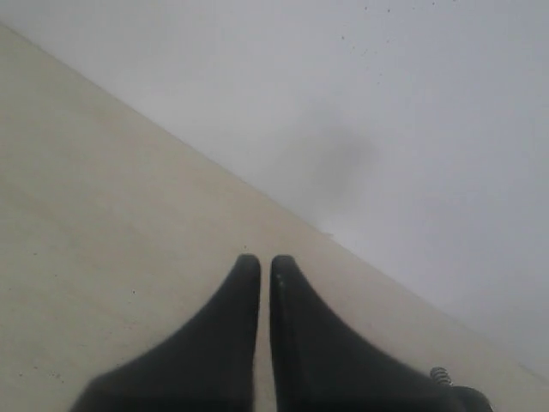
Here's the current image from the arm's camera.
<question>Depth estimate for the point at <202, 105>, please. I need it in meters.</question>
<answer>~0.642 meters.</answer>
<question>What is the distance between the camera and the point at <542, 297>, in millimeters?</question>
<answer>~716 millimeters.</answer>
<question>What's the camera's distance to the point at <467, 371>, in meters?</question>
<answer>~0.684 meters.</answer>
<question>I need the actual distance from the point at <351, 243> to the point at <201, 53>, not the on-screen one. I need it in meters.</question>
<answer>~0.404 meters.</answer>
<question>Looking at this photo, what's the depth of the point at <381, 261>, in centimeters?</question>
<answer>~75.1 centimeters.</answer>
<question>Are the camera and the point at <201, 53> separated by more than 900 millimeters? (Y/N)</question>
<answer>N.</answer>
